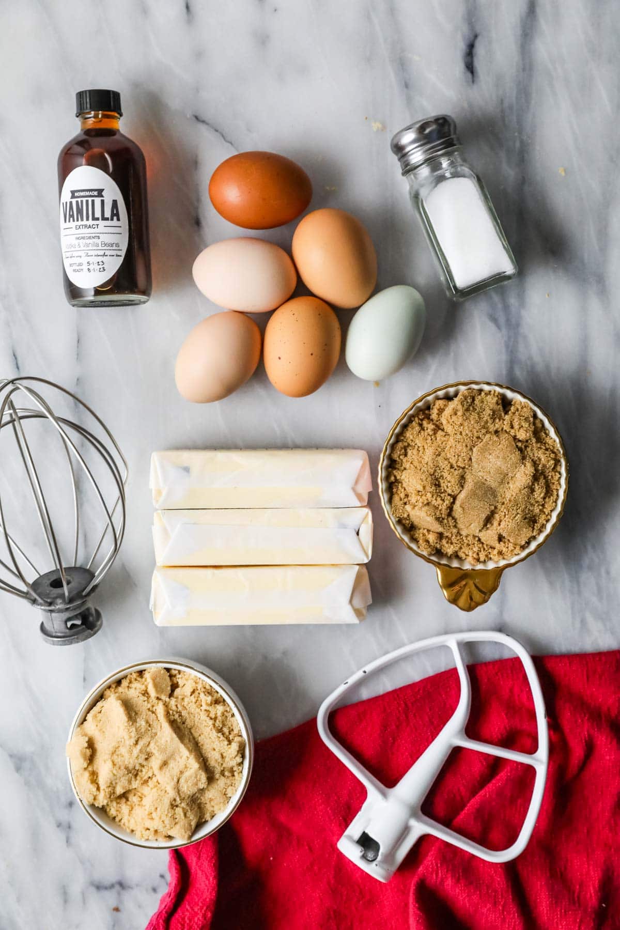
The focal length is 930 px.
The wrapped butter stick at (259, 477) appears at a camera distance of 20.5 in.
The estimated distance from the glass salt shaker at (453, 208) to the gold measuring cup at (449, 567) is 7.6 in.
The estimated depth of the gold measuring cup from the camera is 19.8 in.
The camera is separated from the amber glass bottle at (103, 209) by 19.1 in.
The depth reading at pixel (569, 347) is 21.4 in.
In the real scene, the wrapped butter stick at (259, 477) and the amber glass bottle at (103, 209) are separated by 6.5 in, point to point.
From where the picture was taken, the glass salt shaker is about 19.8 in away.
